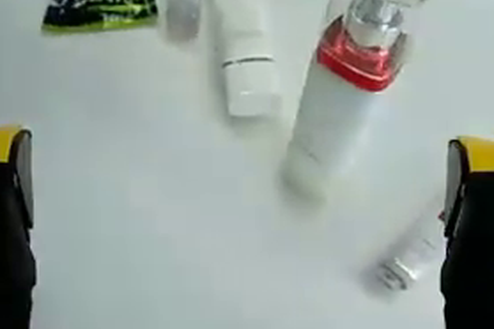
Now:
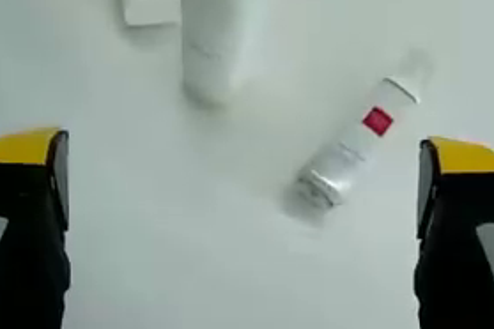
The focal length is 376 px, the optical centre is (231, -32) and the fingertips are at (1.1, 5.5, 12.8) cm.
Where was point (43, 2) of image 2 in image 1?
[138, 79]
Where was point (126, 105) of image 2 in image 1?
[225, 189]
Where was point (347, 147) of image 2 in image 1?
[425, 240]
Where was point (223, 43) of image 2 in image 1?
[335, 150]
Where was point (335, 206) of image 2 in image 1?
[408, 288]
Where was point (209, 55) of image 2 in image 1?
[318, 160]
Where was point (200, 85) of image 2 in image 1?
[303, 181]
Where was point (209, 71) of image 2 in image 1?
[315, 172]
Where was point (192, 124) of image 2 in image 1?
[287, 211]
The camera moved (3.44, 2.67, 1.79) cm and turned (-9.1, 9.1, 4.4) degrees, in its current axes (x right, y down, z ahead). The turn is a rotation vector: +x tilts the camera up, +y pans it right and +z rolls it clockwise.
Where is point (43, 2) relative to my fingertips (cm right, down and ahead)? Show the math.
Match in image 1: (138, 79)
Lens distortion: too large to triangulate
Depth by eye ≈ 27.2 cm
Right of the camera ≈ -15.0 cm
Down from the camera ≈ 2.8 cm
From the fingertips = (right, down, depth) - fingertips = (-15.0, 2.8, 27.2) - (1.1, 5.5, 12.8) = (-16.1, -2.7, 14.4) cm
Would closing now pinch that exact spot? no
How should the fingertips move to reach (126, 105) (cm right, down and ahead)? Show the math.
Match in image 1: (225, 189)
Lens distortion: too large to triangulate
Depth by eye ≈ 21.6 cm
Right of the camera ≈ -6.5 cm
Down from the camera ≈ 8.5 cm
From the fingertips = (right, down, depth) - fingertips = (-6.5, 8.5, 21.6) - (1.1, 5.5, 12.8) = (-7.6, 3.0, 8.8) cm
Would closing now pinch that exact spot? no
